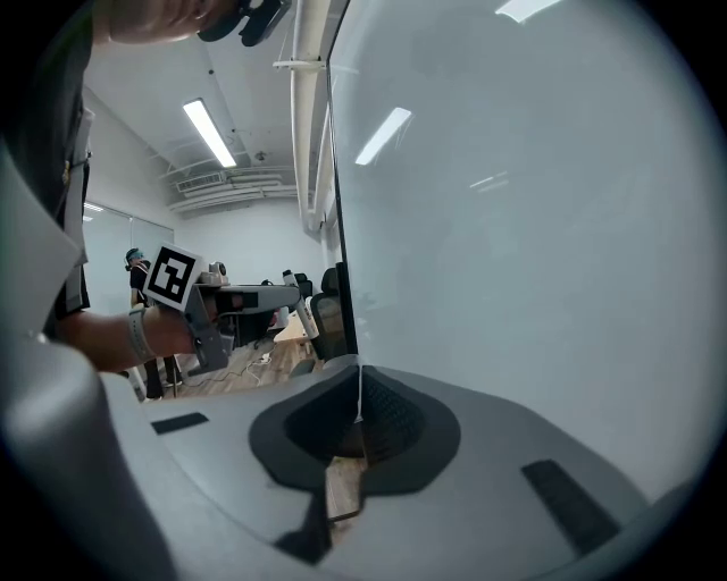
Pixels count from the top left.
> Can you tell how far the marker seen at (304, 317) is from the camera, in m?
0.23
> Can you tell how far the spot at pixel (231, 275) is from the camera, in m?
2.74
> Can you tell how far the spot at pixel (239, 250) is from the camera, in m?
2.79
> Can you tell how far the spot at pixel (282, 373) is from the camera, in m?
1.77
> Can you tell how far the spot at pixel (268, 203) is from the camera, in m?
2.93
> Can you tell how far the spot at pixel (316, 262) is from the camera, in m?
3.19
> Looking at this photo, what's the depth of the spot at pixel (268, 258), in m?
2.95
